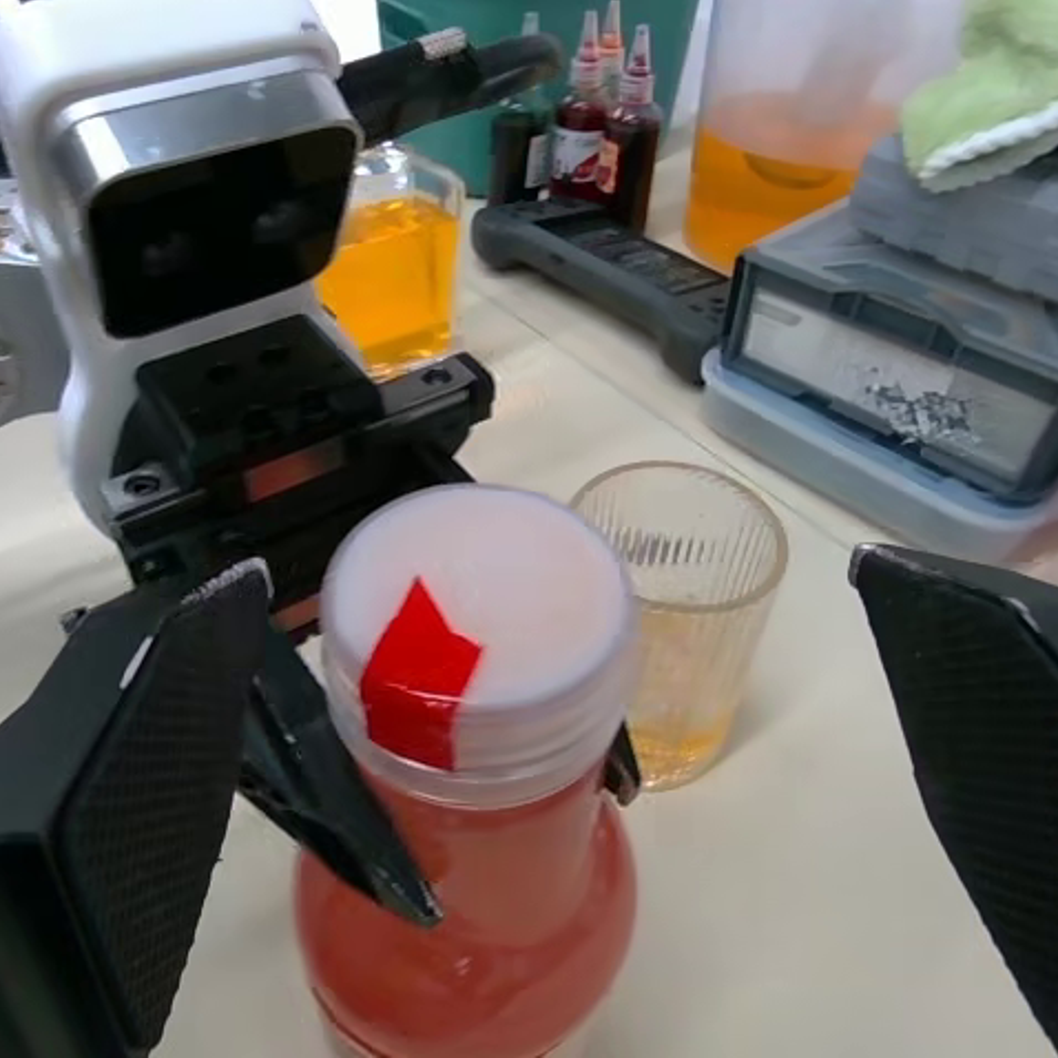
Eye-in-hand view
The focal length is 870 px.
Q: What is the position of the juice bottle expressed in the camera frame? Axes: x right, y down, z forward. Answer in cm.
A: (-4.5, -11.4, 42.3)
